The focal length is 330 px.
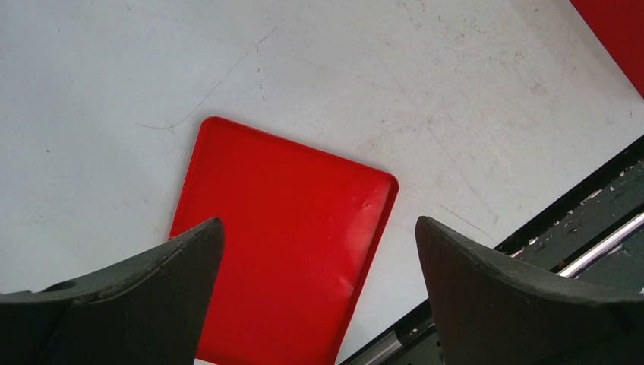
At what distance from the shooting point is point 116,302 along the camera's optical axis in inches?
2.79

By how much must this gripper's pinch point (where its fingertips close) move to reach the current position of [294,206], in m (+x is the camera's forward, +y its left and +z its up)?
(0.181, 0.028, -0.006)

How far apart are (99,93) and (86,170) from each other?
0.08 m

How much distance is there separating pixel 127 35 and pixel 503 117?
37.5cm

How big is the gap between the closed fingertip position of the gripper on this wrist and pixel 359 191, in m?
0.18

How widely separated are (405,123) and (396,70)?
5.2 centimetres

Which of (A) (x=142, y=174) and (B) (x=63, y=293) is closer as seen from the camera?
(B) (x=63, y=293)

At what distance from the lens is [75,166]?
0.32 meters

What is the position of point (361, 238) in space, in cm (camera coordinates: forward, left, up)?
(33.7, -3.9, -5.7)

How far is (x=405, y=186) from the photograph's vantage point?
331mm

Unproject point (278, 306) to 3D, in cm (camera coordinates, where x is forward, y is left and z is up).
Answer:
(34.5, 4.9, -13.0)

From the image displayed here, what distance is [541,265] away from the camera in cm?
34.4

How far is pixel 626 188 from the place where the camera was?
33.3 centimetres

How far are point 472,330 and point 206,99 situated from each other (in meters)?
0.30

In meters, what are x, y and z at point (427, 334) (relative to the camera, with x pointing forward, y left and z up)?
(0.351, -0.111, -0.164)

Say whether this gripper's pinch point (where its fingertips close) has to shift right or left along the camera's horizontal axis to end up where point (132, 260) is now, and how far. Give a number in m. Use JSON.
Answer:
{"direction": "left", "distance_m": 0.053}

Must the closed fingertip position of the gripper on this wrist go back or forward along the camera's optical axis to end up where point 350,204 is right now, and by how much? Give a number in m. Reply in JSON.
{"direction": "forward", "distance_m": 0.182}

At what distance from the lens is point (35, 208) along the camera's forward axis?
12.93 inches

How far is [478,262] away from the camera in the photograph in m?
0.09

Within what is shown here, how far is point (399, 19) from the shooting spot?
1.017ft

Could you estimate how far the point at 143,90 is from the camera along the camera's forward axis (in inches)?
12.40

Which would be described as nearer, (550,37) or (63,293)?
(63,293)

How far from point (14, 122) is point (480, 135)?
46.0 centimetres

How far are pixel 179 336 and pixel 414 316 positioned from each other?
0.30 metres

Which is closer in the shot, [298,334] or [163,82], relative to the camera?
[163,82]
